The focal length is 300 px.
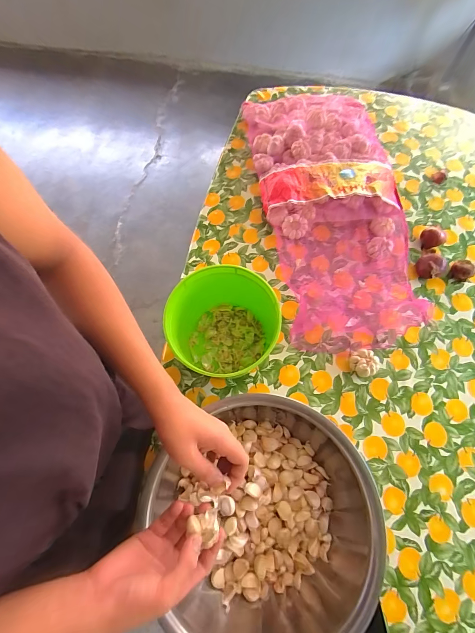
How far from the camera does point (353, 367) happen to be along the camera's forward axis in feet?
2.12

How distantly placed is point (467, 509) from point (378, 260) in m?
0.54

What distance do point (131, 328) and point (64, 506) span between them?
0.20m

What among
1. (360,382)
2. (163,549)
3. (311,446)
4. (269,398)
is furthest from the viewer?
(360,382)

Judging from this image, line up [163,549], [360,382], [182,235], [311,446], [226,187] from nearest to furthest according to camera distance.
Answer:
[163,549], [311,446], [360,382], [226,187], [182,235]

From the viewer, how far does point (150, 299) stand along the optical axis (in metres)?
1.49

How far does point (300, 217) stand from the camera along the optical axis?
29.64 inches

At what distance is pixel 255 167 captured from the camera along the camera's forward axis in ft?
2.78

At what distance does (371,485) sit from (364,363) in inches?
9.35

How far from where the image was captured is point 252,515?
521 mm

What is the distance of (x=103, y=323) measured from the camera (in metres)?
0.38

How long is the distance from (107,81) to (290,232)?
2.10m

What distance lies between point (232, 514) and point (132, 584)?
0.23m

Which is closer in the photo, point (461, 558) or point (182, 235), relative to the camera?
point (461, 558)

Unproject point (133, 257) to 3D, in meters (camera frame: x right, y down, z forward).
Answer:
(-0.561, -0.318, 1.610)

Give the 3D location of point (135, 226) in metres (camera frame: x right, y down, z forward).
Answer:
(-0.560, -0.498, 1.650)

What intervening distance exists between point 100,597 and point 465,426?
694 millimetres

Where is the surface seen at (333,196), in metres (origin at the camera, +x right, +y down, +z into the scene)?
(0.238, -0.298, 0.742)

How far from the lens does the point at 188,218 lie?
5.357 feet

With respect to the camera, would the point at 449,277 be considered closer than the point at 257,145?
Yes

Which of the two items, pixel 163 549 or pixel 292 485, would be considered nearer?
pixel 163 549

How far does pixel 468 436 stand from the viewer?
0.62m

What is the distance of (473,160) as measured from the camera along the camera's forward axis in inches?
34.13
